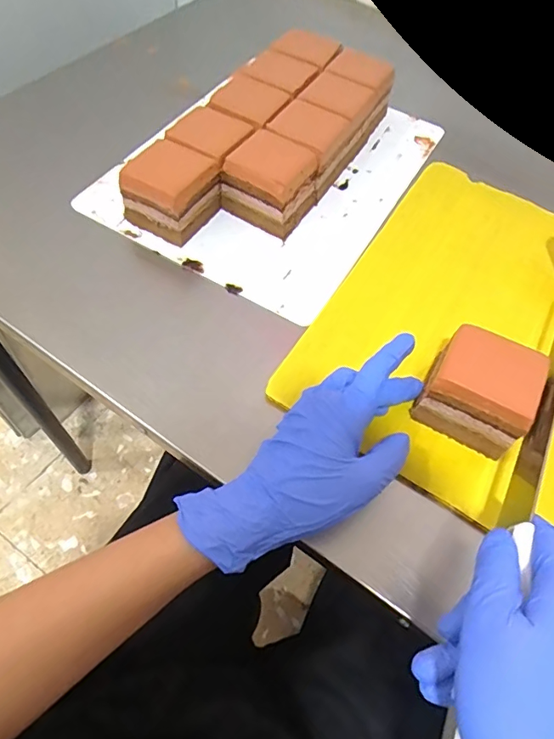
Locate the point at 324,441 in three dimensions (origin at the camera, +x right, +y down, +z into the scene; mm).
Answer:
(27, 41, 274)

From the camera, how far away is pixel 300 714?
36.5 cm

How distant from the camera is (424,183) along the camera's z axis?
48.0cm

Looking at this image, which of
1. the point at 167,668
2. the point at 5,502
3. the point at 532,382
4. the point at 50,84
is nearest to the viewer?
the point at 532,382

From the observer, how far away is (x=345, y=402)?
0.941 feet

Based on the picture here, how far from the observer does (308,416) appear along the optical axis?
285mm

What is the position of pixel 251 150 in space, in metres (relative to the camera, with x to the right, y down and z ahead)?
(-0.021, -0.182, 0.399)

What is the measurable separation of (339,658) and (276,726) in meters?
0.083

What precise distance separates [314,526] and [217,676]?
0.594ft

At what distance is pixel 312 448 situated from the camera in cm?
27.3

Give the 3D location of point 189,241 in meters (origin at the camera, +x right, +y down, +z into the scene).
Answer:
(-0.076, -0.111, 0.417)

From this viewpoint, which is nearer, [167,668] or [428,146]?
[167,668]

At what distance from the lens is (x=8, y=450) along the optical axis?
1.064m

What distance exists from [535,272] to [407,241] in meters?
0.117

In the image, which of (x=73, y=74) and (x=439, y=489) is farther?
(x=73, y=74)

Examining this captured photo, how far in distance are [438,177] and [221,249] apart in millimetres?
238

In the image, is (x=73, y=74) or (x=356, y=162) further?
(x=73, y=74)

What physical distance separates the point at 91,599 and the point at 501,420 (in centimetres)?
25.7

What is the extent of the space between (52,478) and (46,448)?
0.074m

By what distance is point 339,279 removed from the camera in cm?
40.9

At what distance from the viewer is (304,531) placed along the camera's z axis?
0.864 feet

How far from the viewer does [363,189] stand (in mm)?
474

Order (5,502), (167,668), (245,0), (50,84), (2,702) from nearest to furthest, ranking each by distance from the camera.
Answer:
(2,702), (167,668), (50,84), (245,0), (5,502)
